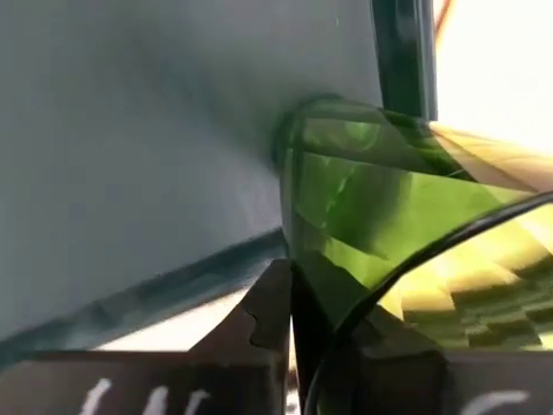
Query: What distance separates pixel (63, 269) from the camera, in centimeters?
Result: Depth: 20.3 cm.
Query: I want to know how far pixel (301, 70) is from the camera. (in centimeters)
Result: That's 19.2 cm.
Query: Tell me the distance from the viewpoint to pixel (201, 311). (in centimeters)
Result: Somewhere near 23.2 cm.
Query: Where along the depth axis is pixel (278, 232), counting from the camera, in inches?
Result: About 9.1 in from the camera.
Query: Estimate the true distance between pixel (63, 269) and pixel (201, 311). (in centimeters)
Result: My estimate is 8.4 cm.
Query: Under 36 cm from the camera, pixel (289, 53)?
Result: yes
